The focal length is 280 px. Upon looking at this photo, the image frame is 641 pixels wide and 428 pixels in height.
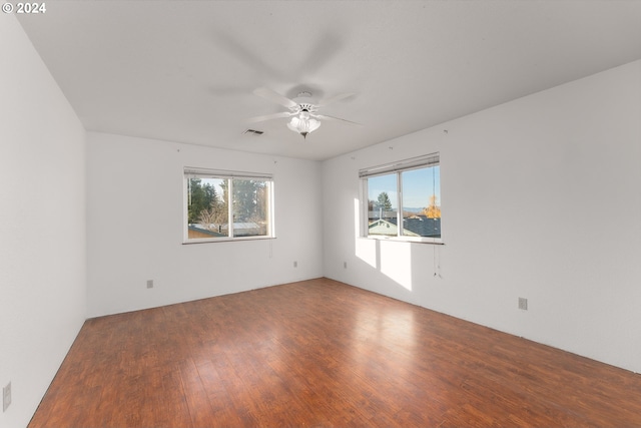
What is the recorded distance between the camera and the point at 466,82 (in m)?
2.55

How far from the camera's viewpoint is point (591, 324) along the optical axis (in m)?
2.46

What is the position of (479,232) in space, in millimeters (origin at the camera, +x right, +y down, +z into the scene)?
(1889, 214, 3301)

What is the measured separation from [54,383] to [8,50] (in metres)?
2.36

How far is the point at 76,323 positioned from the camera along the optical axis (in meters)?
3.08

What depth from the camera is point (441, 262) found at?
145 inches

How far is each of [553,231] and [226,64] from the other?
333cm

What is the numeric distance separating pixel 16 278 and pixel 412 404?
259cm

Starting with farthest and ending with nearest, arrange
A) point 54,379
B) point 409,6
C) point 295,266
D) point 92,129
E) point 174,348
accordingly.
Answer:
point 295,266, point 92,129, point 174,348, point 54,379, point 409,6

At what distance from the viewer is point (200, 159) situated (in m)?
4.52

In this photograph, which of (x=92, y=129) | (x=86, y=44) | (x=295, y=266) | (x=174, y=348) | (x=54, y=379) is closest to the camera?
(x=86, y=44)

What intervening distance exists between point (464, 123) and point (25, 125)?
13.3 feet

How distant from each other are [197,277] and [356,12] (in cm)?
417

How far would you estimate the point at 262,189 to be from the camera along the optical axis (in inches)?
208

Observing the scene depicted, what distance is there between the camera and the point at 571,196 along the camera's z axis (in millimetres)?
2590

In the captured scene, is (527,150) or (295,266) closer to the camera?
(527,150)

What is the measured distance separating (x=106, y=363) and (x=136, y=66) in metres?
2.57

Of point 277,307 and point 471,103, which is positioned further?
point 277,307

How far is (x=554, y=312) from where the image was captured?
8.79 feet

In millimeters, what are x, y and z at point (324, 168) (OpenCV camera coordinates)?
(74, -956, 5887)

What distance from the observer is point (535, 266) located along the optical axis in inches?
111

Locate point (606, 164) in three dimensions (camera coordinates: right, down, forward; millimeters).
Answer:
(2464, -423, 2391)

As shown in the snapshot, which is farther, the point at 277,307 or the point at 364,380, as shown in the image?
the point at 277,307
